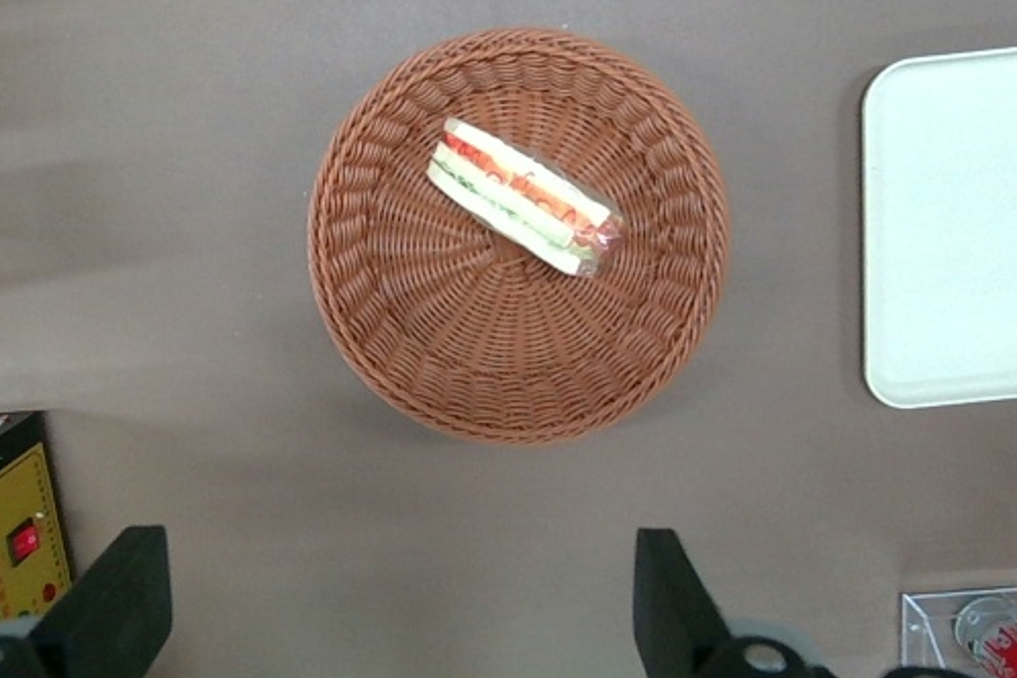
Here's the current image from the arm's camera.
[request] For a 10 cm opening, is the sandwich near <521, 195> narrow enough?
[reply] Yes
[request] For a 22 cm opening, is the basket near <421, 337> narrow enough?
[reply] No
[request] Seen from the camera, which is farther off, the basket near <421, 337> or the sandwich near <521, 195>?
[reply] The basket
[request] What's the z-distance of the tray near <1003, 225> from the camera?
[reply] 59 cm
